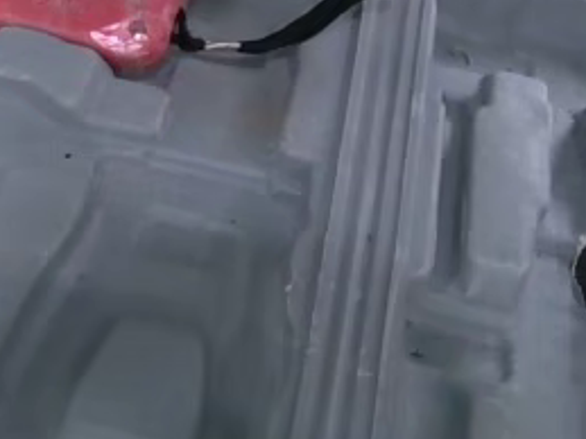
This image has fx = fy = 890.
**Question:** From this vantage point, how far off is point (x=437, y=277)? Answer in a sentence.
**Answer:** Measured from the camera, point (x=437, y=277) is 0.208 metres away.

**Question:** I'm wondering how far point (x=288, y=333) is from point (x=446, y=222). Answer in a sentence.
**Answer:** The vector from point (x=446, y=222) to point (x=288, y=333) has a length of 0.049 metres.

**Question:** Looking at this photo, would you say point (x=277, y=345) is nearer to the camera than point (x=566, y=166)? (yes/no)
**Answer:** yes

